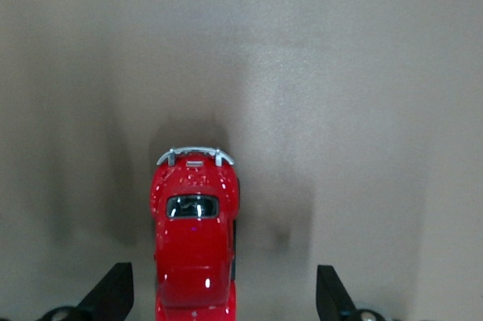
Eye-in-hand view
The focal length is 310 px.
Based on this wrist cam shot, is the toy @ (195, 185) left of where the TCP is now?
yes
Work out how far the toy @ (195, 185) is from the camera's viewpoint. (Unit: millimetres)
150 mm
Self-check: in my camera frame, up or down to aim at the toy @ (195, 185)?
up
